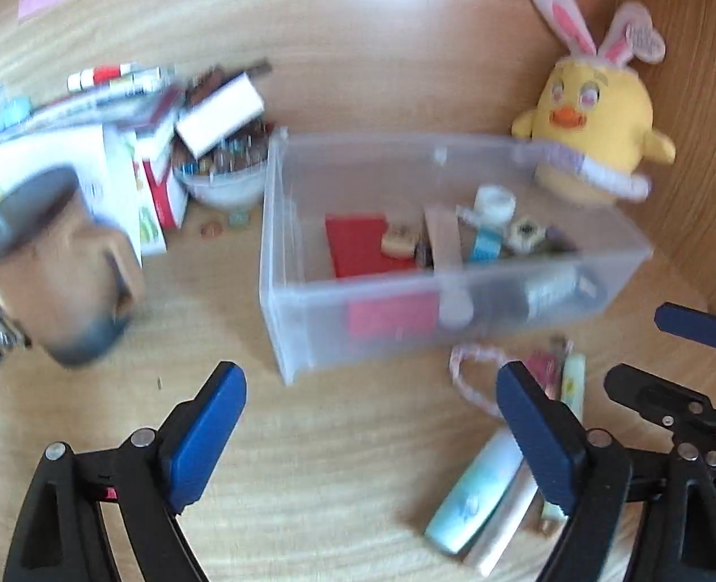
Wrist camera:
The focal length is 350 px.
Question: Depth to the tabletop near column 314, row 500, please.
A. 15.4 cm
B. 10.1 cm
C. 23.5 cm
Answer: A.

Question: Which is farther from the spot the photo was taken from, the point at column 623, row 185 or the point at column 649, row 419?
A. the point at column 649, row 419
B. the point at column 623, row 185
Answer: B.

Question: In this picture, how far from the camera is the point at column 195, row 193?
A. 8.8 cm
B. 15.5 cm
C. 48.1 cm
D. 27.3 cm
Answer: D.

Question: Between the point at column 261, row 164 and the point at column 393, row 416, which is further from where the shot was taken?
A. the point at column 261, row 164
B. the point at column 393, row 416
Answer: A.

